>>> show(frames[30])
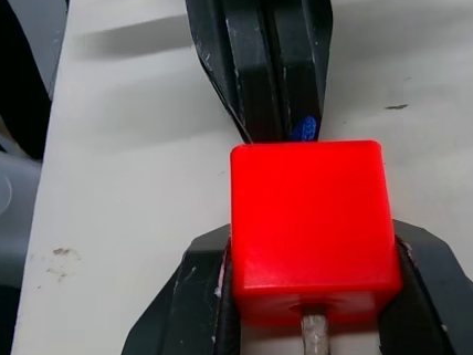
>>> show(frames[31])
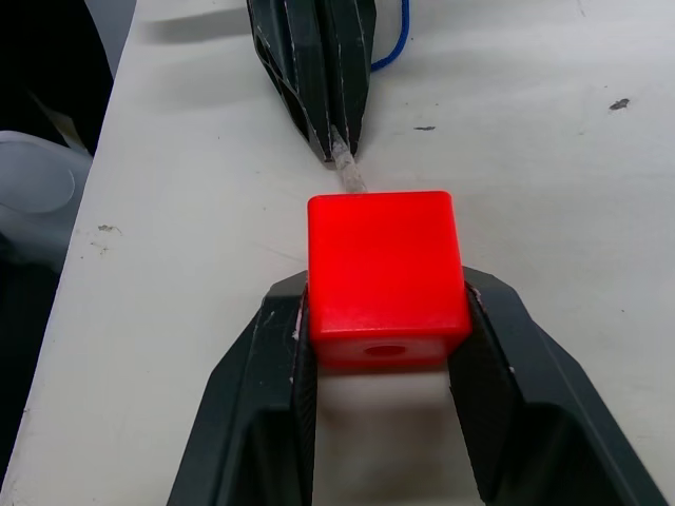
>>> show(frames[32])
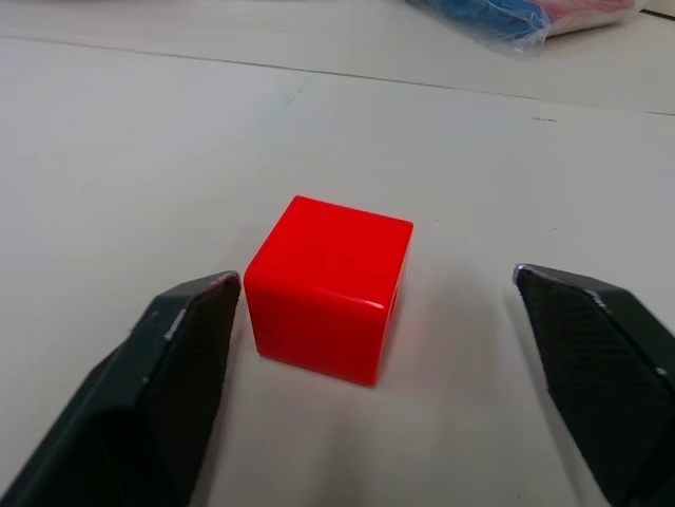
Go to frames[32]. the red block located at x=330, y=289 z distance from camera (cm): 8.3
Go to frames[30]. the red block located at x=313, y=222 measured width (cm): 2.9
